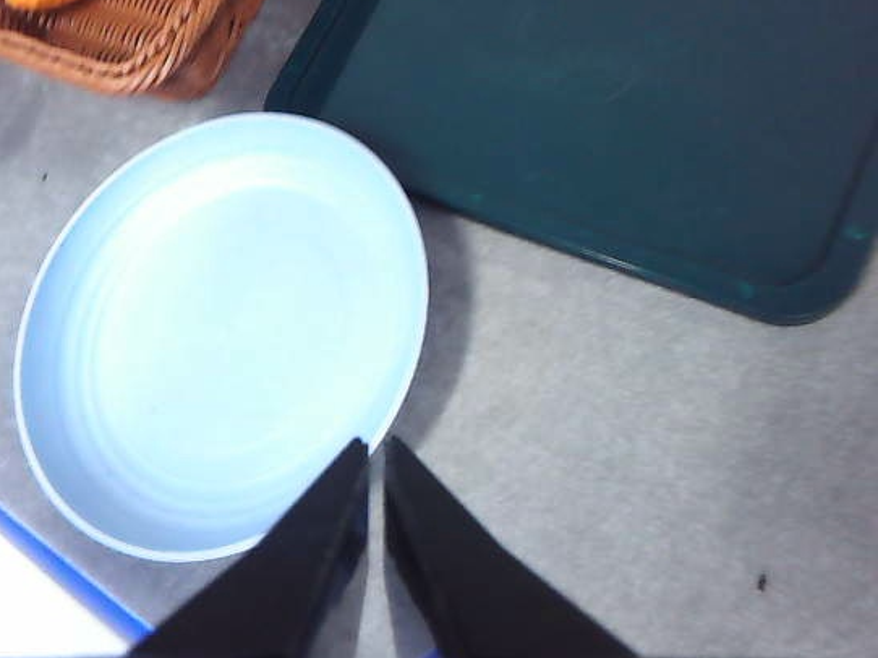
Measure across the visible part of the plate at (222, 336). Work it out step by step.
Actual size ≈ 19.5 cm
Edge pixels: (34, 474), (401, 189)
Size in the image = √((401 − 34)² + (474 − 189)²) = 465 px
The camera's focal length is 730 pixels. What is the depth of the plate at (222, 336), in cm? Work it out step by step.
Depth = focal length × actual size ÷ size in the image = 730 × 19.5 ÷ 465 = 30.6 cm
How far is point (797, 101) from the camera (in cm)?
28.2
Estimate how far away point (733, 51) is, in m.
0.30
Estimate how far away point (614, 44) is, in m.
0.32
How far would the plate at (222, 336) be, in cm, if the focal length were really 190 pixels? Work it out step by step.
Depth = focal length × actual size ÷ size in the image = 190 × 19.5 ÷ 465 = 8.0 cm
